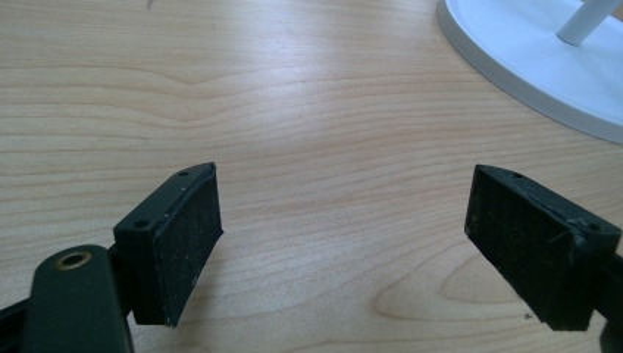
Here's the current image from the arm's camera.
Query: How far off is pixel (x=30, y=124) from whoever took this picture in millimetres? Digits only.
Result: 123
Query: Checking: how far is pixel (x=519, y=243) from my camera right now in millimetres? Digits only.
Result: 75
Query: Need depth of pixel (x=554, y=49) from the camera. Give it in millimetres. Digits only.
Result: 237
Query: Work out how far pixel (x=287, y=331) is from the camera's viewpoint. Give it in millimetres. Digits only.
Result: 99
